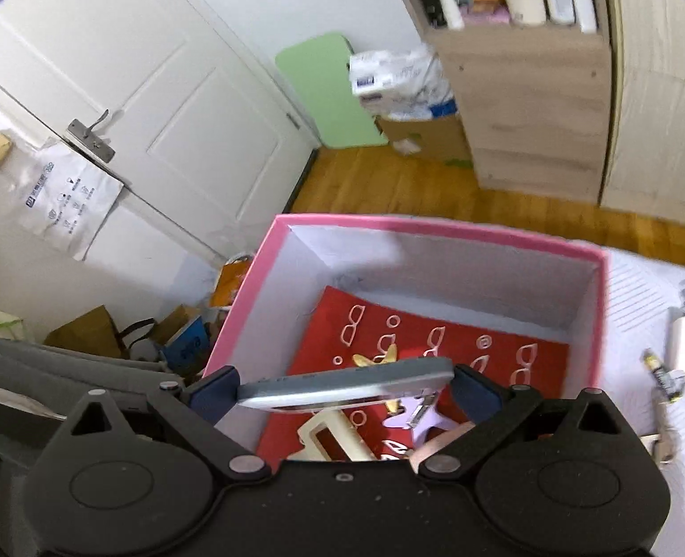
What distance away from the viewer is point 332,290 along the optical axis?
0.27 metres

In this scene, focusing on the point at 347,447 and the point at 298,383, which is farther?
the point at 347,447

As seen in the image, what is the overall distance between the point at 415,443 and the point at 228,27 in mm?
1590

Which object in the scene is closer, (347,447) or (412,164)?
(347,447)

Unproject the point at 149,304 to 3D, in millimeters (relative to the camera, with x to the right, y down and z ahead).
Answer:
(-696, 85, 1054)

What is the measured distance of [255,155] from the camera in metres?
1.35

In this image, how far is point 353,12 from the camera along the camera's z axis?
3.062ft

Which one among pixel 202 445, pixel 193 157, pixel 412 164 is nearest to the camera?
pixel 202 445

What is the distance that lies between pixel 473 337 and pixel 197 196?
1.19 m

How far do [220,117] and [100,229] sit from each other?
650 millimetres

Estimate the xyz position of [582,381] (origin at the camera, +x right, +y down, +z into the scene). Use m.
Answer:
(0.113, 0.047, 0.120)

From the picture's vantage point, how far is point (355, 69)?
3.172ft

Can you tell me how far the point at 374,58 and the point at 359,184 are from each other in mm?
569

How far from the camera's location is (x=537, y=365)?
187 millimetres

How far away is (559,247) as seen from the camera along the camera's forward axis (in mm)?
130

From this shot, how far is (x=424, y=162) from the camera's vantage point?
127.9cm

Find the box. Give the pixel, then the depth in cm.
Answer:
(464, 282), 20.0 cm

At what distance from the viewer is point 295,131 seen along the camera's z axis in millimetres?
1519
